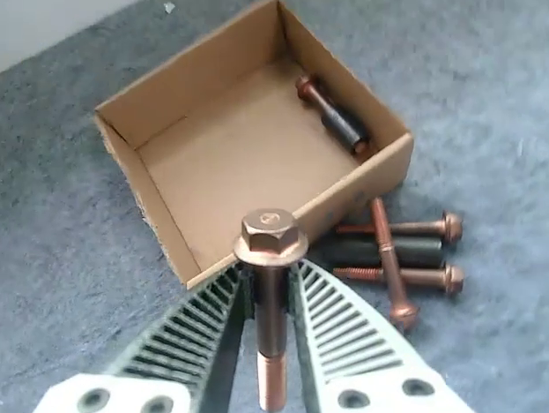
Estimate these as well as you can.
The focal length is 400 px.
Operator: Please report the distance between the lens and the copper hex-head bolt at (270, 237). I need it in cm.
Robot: 11.6
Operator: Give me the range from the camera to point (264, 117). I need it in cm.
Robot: 30.9
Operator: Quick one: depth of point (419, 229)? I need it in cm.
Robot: 24.3
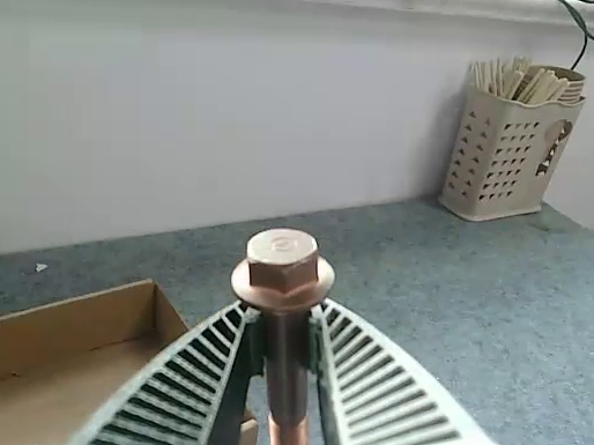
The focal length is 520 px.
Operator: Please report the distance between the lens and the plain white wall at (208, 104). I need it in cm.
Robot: 50.3
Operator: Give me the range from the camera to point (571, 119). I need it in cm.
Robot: 65.6
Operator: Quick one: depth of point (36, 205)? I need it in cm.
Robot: 46.9
